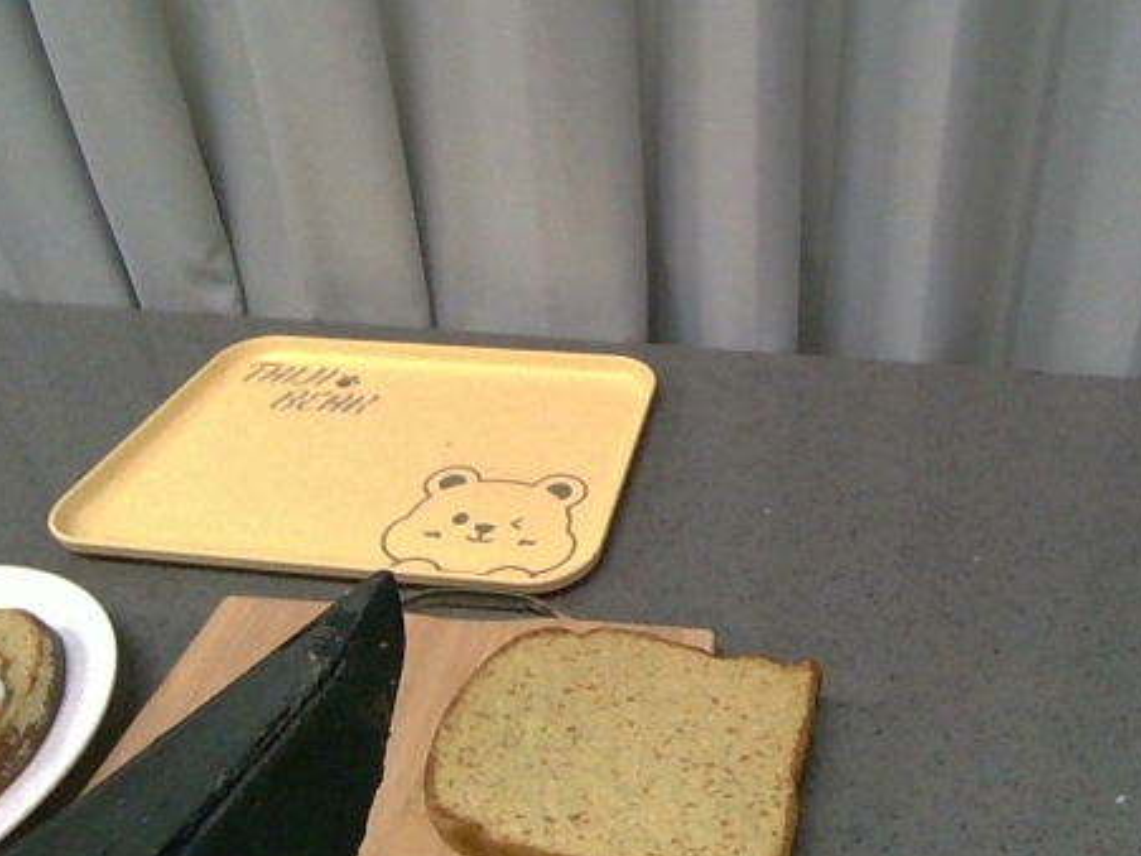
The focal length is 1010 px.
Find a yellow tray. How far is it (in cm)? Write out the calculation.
Location: (468, 468)
Edges: (118, 446), (625, 476)
Apparent span = sqrt((625 - 118)**2 + (476 - 446)**2) = 508 px
Real span ~ 30.8 cm
Distance = focal length * real span / apparent span = 1010 * 30.8 / 508 = 61.2 cm
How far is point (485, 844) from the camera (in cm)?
35.8
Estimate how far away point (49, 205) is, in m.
0.727
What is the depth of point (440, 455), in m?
0.604
